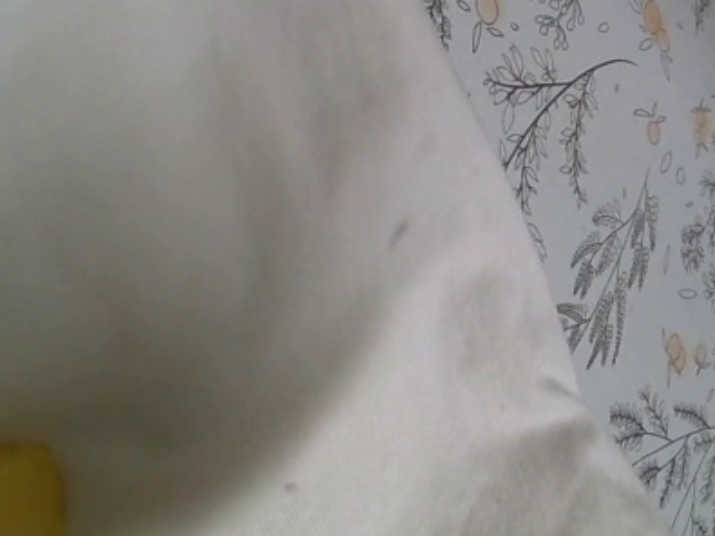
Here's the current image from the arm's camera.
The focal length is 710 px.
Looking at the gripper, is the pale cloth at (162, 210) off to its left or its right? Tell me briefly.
Relative to my fingers, the pale cloth at (162, 210) is on my left.
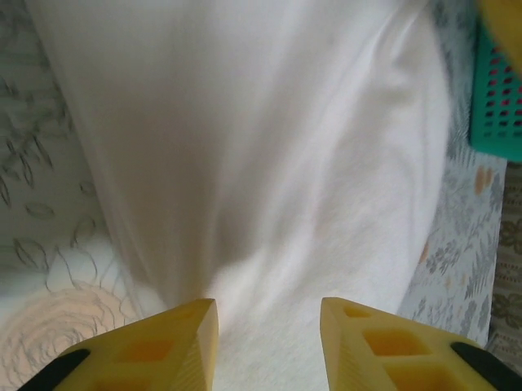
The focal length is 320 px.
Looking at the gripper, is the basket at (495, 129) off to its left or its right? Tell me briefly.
Relative to my fingers, the basket at (495, 129) is on my right.
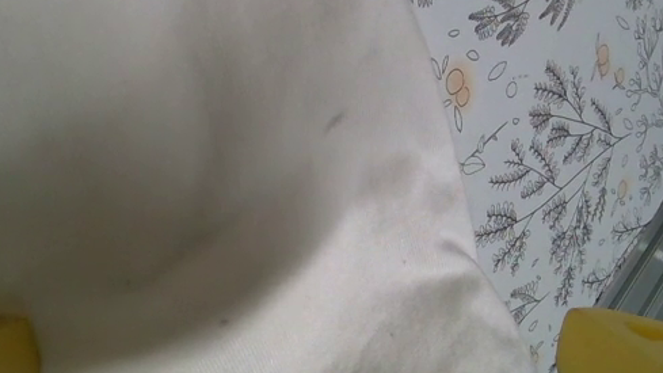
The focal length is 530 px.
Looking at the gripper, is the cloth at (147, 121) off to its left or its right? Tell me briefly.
Relative to my fingers, the cloth at (147, 121) is on my left.
